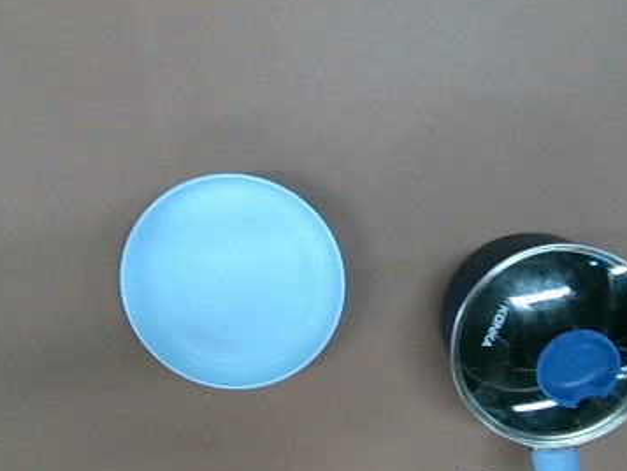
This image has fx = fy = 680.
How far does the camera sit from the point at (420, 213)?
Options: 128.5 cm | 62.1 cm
62.1 cm
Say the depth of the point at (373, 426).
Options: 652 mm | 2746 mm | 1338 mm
652 mm
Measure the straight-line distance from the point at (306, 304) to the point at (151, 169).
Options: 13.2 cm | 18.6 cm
18.6 cm
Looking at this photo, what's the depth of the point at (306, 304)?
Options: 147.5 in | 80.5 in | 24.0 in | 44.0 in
24.0 in
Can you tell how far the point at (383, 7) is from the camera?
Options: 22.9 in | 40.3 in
22.9 in
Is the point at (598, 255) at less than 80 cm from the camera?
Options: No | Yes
Yes
